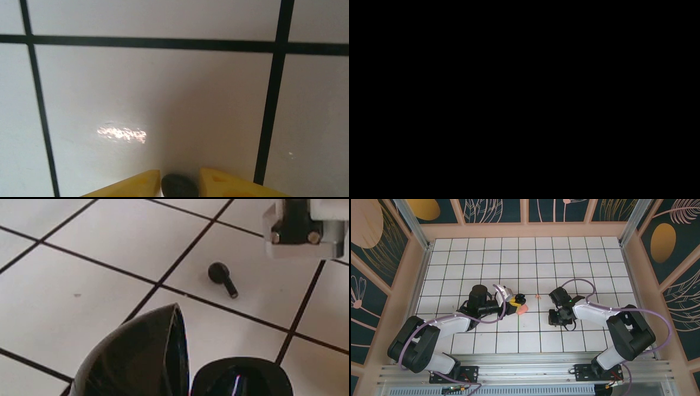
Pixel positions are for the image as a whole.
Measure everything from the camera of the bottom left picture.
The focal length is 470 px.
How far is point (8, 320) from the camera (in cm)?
29.1
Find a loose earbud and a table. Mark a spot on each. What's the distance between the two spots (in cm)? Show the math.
Loose earbud: pixel (221, 275), depth ≈ 33.9 cm
Table: pixel (5, 237), depth ≈ 34.8 cm
Offset across the image ≈ 16.5 cm
Depth offset = 34.8 - 33.9 = 0.9 cm
Distance = √(offset across the image² + depth offset²) = √(16.5² + 0.9²) = 16.5 cm
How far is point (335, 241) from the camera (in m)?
0.23
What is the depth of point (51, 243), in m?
0.35
